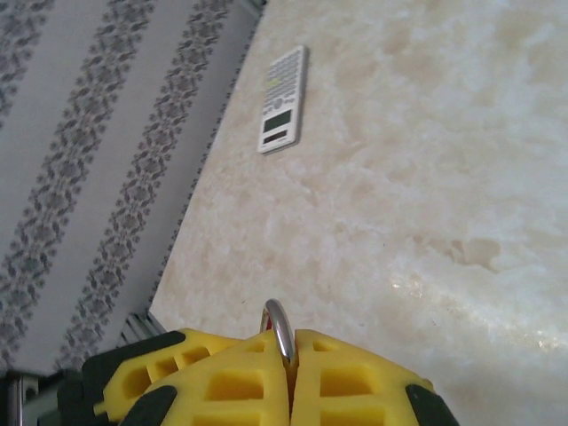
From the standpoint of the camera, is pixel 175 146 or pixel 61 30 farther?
pixel 175 146

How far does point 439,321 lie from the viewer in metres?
0.30

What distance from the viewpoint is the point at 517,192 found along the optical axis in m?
0.29

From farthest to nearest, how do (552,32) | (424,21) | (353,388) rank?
(424,21) → (552,32) → (353,388)

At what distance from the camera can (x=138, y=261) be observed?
72.0cm

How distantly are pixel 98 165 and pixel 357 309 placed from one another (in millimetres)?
535

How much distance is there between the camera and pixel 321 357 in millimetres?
74

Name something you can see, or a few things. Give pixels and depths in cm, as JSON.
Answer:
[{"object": "calculator", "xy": [284, 99], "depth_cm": 53.1}, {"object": "shackle", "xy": [281, 327], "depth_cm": 8.3}]

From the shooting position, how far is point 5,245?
57.2 centimetres

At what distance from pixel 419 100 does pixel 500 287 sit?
0.696 ft

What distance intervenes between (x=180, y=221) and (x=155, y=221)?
5.4 cm

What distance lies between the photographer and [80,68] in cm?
58.9

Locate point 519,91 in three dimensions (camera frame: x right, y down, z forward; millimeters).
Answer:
(210, -112, 309)

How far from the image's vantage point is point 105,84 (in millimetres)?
618

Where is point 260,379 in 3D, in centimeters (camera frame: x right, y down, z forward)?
(-0.5, 3.2, 6.9)

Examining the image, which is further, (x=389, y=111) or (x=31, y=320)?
(x=31, y=320)

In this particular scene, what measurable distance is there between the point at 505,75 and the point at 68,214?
677mm

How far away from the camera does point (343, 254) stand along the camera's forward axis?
0.39 m
